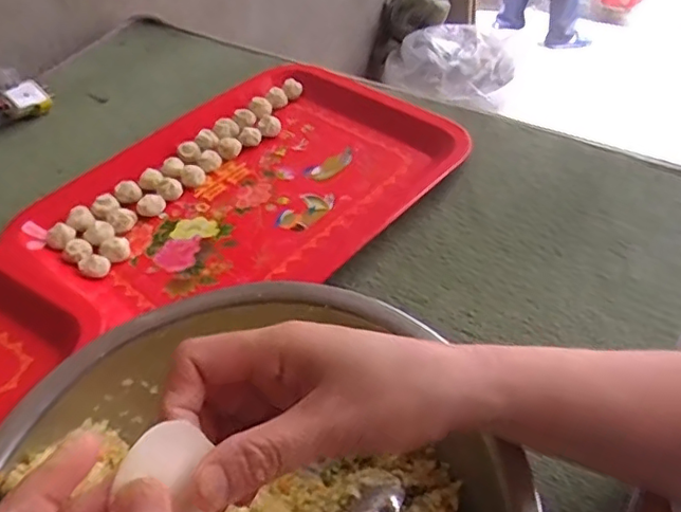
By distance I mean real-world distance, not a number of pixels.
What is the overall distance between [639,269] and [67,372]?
1.356 feet

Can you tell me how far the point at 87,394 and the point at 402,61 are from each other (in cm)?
114.7

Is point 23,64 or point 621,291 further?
point 23,64

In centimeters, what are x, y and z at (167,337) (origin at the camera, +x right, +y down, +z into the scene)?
(-10.8, 5.1, 39.3)

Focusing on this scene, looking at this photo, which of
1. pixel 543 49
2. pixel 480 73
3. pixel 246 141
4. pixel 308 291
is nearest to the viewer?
pixel 308 291

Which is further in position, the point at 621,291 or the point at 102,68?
the point at 102,68

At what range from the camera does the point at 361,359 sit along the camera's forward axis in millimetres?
252

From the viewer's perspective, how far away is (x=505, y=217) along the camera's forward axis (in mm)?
533

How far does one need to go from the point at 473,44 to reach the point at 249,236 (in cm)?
98.7

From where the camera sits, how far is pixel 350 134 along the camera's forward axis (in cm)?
63.3

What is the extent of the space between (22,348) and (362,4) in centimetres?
114.8

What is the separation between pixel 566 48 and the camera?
8.701 ft

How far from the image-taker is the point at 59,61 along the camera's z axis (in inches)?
31.47

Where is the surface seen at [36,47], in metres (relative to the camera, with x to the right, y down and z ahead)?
(-0.380, -0.262, 0.777)

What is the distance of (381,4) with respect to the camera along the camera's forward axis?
1.435 metres

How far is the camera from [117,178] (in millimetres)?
591

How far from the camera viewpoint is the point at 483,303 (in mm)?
472

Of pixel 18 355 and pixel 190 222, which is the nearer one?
pixel 18 355

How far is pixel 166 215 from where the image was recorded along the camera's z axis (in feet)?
1.881

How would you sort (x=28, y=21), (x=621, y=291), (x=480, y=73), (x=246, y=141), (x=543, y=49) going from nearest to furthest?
(x=621, y=291) < (x=246, y=141) < (x=28, y=21) < (x=480, y=73) < (x=543, y=49)

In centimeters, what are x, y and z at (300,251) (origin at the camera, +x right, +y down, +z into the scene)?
(-3.3, -0.4, 52.7)

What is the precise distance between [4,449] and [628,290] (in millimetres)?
425

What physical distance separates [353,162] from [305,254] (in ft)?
0.417
